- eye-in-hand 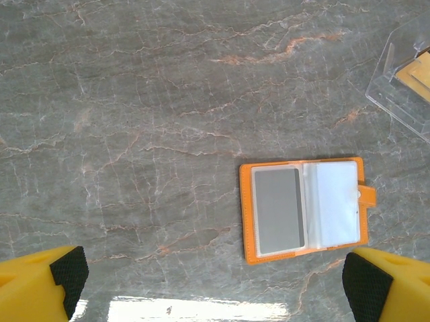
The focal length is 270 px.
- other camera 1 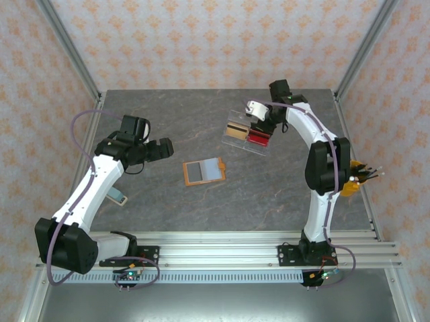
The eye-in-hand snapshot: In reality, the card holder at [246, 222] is 0.102 m wide.
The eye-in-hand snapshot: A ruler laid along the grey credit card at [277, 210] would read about 0.086 m.
